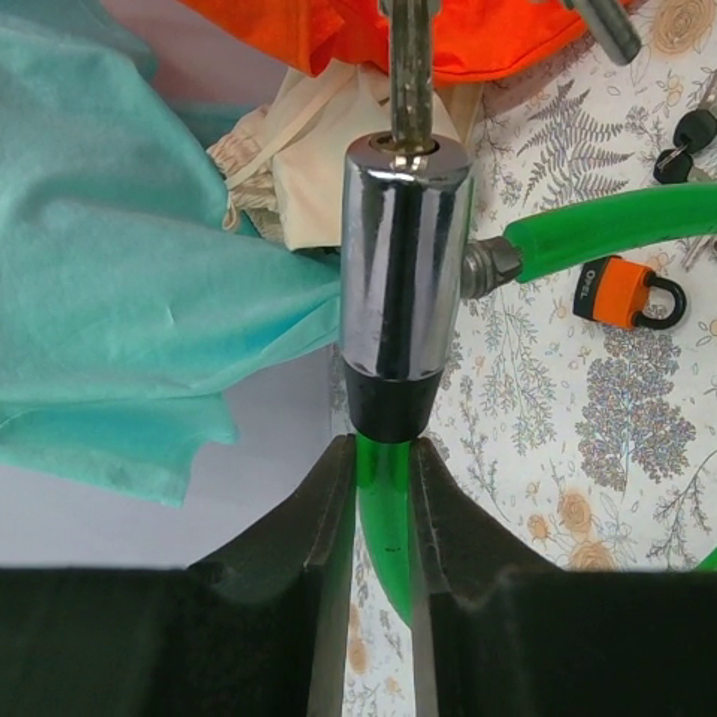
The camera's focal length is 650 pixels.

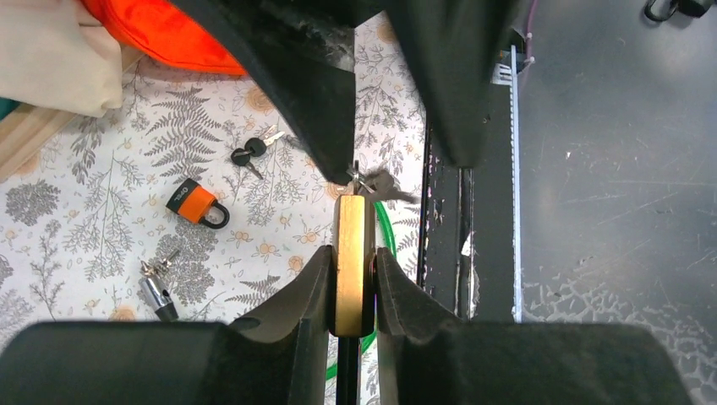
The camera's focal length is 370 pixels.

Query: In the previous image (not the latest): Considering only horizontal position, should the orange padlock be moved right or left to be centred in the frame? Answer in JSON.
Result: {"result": "left"}
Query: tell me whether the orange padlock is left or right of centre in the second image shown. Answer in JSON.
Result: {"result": "left"}
